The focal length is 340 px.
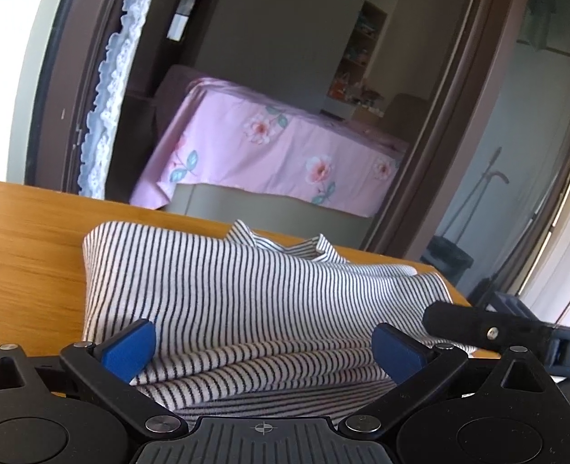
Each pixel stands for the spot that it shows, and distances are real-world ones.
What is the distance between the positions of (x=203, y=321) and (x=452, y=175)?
2.434 feet

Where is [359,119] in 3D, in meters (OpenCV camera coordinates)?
(0.731, -1.095, 3.130)

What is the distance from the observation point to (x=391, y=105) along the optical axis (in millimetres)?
2971

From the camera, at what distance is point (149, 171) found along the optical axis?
3.605 ft

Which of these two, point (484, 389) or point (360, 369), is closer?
point (484, 389)

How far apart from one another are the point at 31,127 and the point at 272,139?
2.862 feet

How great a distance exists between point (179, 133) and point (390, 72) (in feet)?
9.184

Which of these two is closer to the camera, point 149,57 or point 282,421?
point 282,421

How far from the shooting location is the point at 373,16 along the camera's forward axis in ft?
9.992

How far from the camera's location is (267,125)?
1135 millimetres

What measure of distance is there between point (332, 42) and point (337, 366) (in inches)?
138.51

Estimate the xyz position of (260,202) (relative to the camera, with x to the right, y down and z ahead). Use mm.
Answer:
(-92, -113, 1288)

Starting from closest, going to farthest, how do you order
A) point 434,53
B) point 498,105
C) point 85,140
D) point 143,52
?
point 85,140 → point 498,105 → point 434,53 → point 143,52

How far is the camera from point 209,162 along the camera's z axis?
43.78 inches

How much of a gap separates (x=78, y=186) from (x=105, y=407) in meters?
0.726

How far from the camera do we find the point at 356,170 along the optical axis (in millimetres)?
1378

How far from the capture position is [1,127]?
28.5 centimetres

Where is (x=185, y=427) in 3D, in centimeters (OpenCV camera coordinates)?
(-2.0, 4.0, 5.9)

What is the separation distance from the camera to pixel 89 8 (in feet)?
1.078

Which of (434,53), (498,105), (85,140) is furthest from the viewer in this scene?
(434,53)

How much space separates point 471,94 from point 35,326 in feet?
2.824

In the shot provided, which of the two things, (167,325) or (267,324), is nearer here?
(167,325)

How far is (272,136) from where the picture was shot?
1.160 meters
